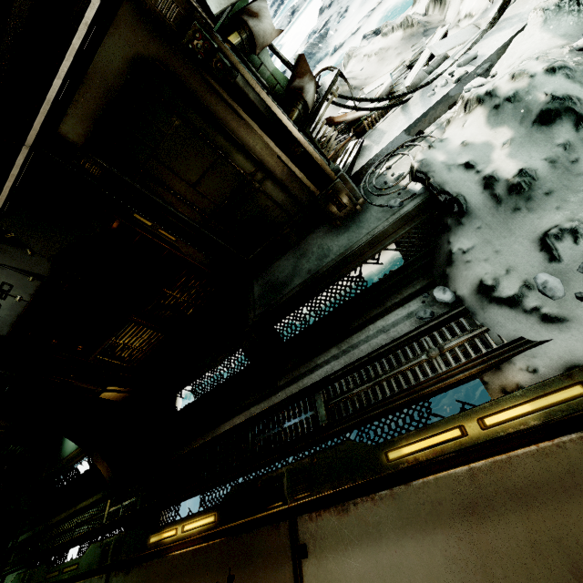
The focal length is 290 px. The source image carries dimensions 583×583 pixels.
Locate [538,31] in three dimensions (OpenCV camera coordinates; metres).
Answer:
(2.22, -2.34, 2.62)

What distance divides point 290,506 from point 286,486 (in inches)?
6.2

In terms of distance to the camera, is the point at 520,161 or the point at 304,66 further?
the point at 304,66

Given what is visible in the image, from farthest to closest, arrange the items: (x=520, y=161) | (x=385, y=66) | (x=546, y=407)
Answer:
(x=385, y=66)
(x=520, y=161)
(x=546, y=407)

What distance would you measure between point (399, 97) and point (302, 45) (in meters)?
12.5

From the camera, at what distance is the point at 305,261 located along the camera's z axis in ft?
11.8

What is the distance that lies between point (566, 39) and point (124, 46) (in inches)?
146

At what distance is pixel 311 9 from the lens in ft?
55.5

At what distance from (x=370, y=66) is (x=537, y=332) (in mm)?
5922

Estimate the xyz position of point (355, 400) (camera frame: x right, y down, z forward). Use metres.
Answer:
(0.61, 1.04, 2.78)

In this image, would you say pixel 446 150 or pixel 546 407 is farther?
pixel 446 150

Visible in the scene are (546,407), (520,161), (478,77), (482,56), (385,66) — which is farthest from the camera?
(385,66)

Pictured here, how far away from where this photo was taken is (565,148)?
2.14 m

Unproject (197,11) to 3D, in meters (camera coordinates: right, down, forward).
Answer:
(-0.71, -2.12, 2.21)

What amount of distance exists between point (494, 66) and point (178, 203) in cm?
359

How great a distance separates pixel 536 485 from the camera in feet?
5.74

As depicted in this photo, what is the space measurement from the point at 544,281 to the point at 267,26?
3.32 metres

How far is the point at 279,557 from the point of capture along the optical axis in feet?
8.55

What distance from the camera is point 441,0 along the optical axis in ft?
16.8

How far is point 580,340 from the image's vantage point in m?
1.89

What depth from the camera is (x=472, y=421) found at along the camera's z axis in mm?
2068

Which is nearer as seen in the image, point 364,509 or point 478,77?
point 364,509

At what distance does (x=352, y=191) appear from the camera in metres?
3.28
